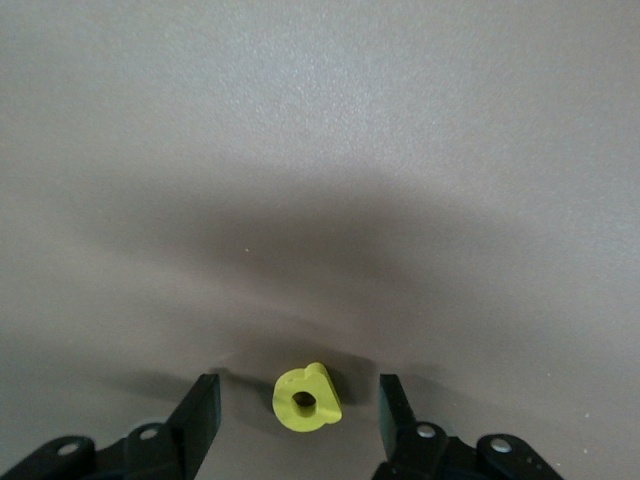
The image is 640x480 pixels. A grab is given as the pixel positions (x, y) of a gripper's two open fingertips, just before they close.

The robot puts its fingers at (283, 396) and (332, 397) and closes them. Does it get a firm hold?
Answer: No

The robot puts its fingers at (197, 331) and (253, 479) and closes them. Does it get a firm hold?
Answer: No

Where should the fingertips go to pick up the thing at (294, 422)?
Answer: [[247, 393], [368, 401]]

